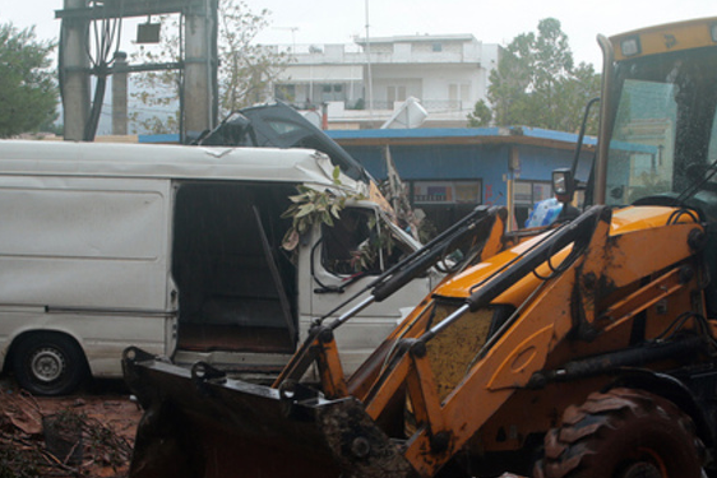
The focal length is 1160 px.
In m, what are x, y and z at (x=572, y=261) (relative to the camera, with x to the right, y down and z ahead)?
(1.07, 0.12, 5.87)

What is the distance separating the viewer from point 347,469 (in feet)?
16.2

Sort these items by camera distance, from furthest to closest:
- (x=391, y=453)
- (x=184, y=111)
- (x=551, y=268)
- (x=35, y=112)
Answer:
(x=35, y=112), (x=184, y=111), (x=551, y=268), (x=391, y=453)

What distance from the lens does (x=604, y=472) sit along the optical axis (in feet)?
17.7

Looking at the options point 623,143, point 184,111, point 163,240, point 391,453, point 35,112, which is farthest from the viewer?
point 35,112

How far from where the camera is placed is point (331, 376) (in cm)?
609

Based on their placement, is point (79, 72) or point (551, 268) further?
point (79, 72)

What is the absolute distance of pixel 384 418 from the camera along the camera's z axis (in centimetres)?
571

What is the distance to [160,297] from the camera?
36.2 ft

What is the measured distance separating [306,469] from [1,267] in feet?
19.4

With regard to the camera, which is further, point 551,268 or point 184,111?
point 184,111

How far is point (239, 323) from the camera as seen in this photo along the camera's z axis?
1221 centimetres

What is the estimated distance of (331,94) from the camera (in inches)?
2744

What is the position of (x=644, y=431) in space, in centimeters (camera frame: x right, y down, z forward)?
(136, 92, 557)

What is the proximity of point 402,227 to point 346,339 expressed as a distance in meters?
2.58

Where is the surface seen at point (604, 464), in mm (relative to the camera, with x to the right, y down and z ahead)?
(1135, 1049, 5388)

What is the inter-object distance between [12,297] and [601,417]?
7.03m

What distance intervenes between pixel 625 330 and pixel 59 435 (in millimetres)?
4281

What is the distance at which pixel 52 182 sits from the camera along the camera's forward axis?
10.9 m

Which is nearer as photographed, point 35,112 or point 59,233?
point 59,233

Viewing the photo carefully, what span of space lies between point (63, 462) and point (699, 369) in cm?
445

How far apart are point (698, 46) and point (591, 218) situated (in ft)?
4.70

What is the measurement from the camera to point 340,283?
11077mm
